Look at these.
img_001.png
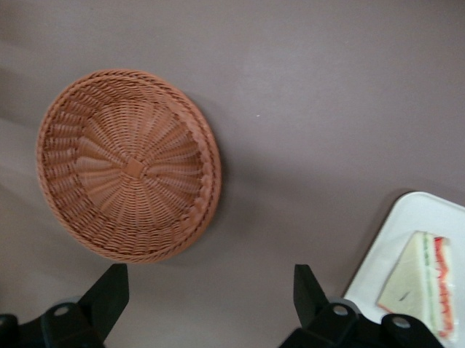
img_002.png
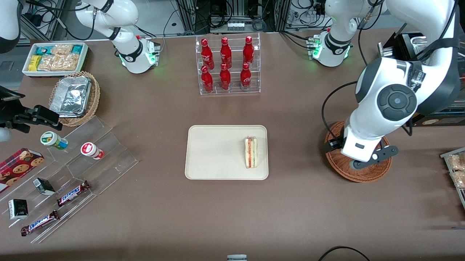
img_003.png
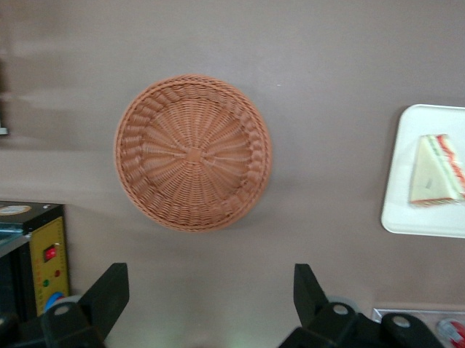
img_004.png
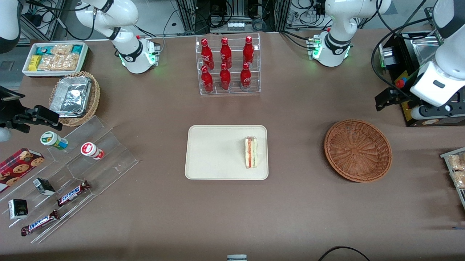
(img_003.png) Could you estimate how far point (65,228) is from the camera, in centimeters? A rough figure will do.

approx. 62cm

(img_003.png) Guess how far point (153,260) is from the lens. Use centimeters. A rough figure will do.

approx. 63cm

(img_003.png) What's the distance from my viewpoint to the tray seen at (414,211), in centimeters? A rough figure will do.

approx. 59cm

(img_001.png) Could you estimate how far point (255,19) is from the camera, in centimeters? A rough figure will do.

approx. 41cm

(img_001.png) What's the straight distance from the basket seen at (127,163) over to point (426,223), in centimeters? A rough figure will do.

approx. 48cm

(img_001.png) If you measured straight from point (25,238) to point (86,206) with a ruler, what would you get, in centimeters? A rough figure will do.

approx. 17cm

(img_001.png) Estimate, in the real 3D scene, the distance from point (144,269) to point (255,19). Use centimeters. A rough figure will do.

approx. 45cm

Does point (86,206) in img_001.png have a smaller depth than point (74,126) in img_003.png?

yes

